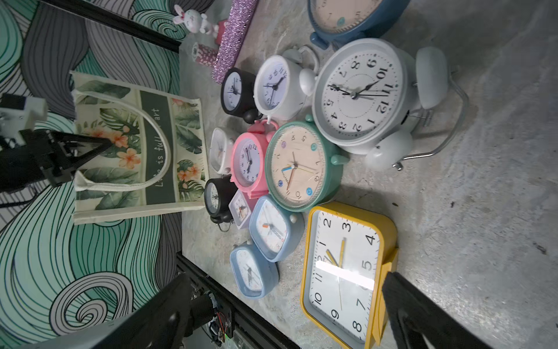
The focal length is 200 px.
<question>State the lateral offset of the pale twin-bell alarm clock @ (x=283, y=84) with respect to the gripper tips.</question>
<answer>0.3 cm to the left.</answer>
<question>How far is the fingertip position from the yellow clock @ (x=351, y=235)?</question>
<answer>16.5 cm.</answer>
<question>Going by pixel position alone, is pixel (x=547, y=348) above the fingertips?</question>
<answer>No.</answer>
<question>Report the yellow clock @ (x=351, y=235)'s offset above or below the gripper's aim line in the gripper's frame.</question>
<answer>8.2 cm down.</answer>
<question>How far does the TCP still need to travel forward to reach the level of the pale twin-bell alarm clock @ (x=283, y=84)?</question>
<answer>26.7 cm.</answer>
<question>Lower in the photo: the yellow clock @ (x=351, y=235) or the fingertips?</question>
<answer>The fingertips.</answer>
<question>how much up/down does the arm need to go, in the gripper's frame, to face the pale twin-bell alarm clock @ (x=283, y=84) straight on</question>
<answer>6.6 cm up.</answer>
